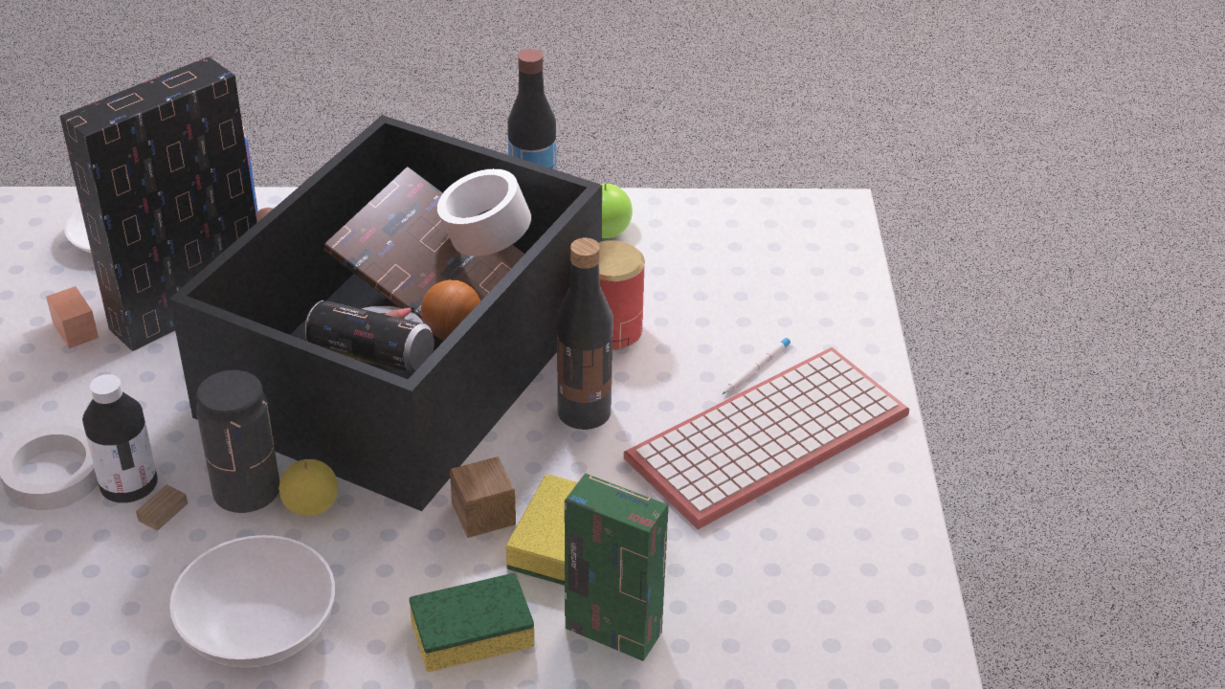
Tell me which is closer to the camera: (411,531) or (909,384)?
(411,531)

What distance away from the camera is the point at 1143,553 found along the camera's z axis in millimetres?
2732

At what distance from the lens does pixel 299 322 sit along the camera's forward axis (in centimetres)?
200.9

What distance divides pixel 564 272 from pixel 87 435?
1.788ft

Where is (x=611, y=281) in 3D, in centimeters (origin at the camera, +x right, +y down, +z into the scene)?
(-0.2, -7.0, 192.1)

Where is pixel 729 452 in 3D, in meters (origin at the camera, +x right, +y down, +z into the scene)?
(0.126, 0.116, 1.842)

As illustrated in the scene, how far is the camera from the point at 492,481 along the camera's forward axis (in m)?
1.752

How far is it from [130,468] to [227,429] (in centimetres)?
14.0

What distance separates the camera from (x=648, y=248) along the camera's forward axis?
2.142 metres

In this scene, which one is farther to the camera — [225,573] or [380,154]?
[380,154]

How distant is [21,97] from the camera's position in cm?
369.9

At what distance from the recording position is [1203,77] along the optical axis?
383.4 centimetres

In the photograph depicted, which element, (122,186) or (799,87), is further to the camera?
(799,87)

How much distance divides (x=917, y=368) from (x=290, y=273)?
4.729 feet

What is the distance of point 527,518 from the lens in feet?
5.704

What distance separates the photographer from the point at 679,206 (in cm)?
221.1

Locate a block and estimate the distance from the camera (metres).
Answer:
(482, 497), 1.735 metres

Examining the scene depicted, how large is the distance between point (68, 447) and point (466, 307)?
0.456 metres
